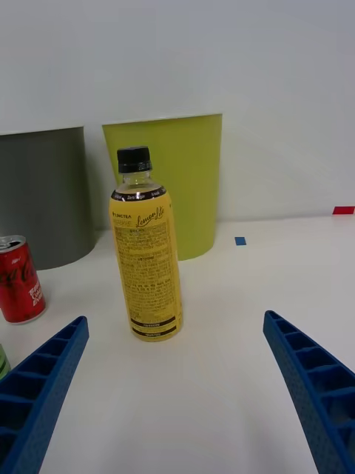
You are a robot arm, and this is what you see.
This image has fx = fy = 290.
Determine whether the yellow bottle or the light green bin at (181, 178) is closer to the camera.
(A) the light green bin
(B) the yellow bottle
B
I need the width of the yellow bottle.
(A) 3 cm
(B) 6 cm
B
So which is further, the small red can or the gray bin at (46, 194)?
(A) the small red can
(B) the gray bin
B
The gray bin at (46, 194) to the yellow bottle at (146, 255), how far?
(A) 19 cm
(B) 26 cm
B
